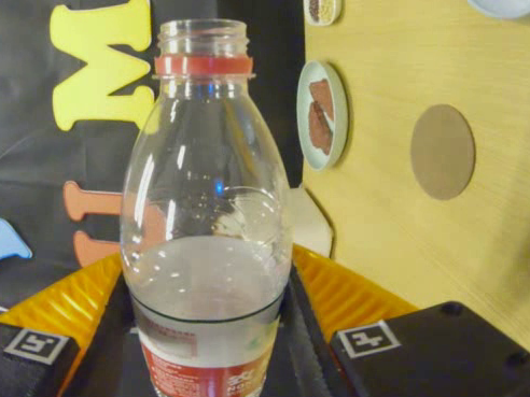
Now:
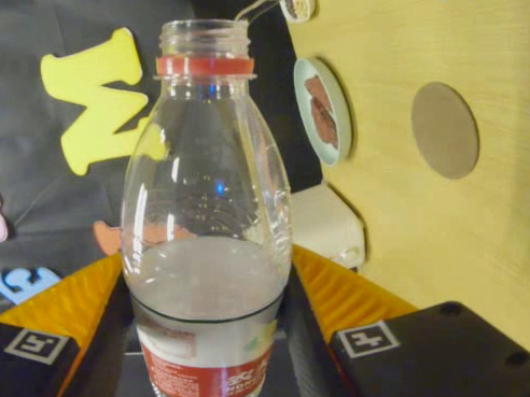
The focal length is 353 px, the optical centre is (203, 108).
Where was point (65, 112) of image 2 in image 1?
[64, 64]
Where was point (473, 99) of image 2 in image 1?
[478, 126]
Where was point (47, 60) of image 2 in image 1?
[60, 11]
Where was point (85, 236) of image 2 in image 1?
[54, 194]
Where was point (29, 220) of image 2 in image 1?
[0, 166]
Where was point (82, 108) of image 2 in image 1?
[82, 63]
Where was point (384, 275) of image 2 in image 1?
hidden
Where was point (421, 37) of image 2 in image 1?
[441, 59]
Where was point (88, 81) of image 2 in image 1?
[95, 38]
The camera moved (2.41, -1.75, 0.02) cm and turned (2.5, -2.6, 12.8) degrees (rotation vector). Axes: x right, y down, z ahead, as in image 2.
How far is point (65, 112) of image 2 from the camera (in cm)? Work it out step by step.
Match in image 1: (64, 64)
Lens distortion: too large to triangulate
Estimated depth: about 84.6 cm
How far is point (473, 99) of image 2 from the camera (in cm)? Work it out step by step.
Match in image 1: (478, 126)
Lens distortion: too large to triangulate
Estimated depth: about 21.9 cm
